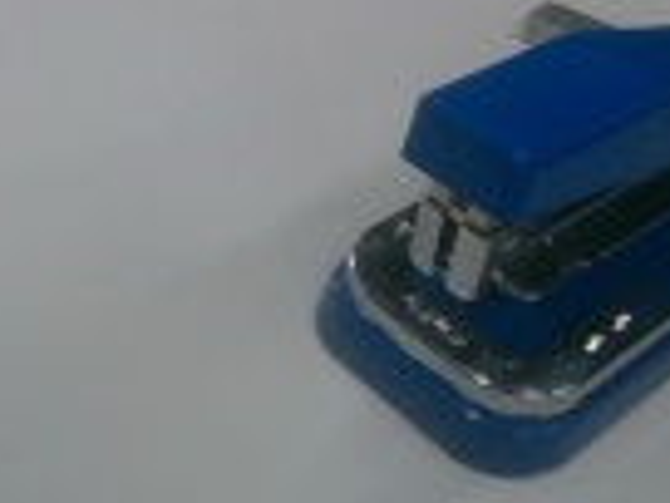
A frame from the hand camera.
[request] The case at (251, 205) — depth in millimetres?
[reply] Not in the image.
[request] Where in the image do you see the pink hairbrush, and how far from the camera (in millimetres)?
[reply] Not found.
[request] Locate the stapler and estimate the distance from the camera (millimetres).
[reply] (598, 234), 204 millimeters
